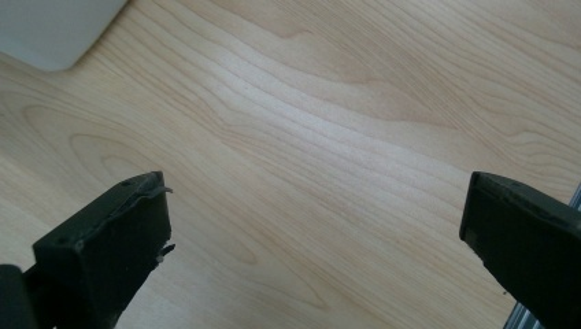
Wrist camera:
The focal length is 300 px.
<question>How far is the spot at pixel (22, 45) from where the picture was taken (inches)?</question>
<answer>6</answer>
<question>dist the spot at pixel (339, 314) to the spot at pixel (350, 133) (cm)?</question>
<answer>11</answer>
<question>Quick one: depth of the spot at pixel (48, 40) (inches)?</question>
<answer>6</answer>
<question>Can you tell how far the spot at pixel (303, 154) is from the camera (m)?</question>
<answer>0.18</answer>
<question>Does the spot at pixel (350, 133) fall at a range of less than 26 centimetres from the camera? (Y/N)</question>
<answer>Y</answer>
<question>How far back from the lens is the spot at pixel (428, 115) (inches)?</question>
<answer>7</answer>
